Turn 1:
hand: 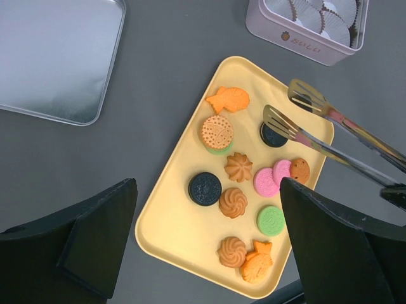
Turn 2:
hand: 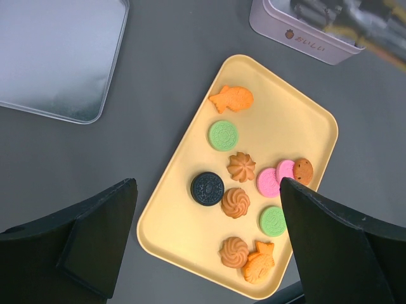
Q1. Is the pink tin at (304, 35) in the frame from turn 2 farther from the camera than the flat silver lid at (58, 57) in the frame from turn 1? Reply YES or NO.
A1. YES

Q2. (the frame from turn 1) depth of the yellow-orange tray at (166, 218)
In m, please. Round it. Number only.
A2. 0.32

